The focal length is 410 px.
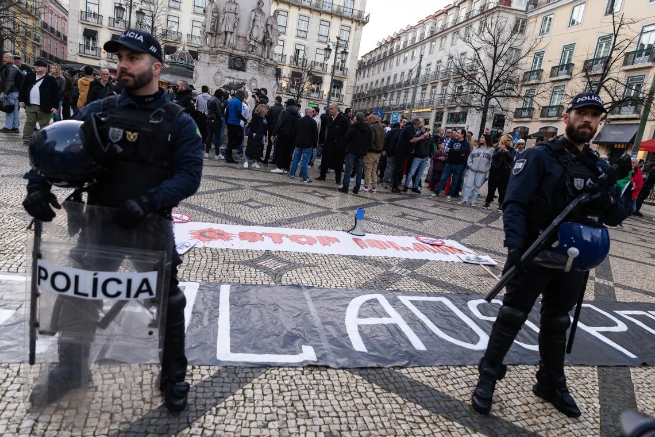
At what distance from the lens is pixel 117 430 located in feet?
5.80

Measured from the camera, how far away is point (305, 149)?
9367 mm

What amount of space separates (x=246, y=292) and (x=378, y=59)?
6719 cm

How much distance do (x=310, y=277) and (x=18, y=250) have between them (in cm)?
242

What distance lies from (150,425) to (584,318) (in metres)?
3.62

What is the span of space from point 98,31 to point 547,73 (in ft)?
138

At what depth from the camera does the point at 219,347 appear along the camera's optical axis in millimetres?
2510

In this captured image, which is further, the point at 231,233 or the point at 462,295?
the point at 231,233

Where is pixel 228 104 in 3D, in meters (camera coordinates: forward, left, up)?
(9.98, 2.38, 2.75)

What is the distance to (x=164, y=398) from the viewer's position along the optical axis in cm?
198

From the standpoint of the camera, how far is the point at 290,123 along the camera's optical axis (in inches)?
381

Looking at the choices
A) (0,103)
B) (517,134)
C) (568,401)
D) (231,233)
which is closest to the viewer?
(568,401)

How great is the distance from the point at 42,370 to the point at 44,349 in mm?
91

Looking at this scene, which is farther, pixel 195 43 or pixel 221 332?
pixel 195 43

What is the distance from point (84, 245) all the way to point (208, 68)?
1647 centimetres

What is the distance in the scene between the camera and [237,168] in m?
9.87

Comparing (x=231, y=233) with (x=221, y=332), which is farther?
(x=231, y=233)

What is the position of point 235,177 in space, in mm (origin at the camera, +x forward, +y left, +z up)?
(8492, 1883, 844)

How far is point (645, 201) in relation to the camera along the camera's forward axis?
51.0ft

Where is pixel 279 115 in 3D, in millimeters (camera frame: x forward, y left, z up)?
(10266, 1192, 2562)

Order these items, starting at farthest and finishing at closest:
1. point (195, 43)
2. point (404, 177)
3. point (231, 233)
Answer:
point (195, 43) > point (404, 177) > point (231, 233)

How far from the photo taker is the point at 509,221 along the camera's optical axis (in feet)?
7.77

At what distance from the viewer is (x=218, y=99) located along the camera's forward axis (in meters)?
10.2
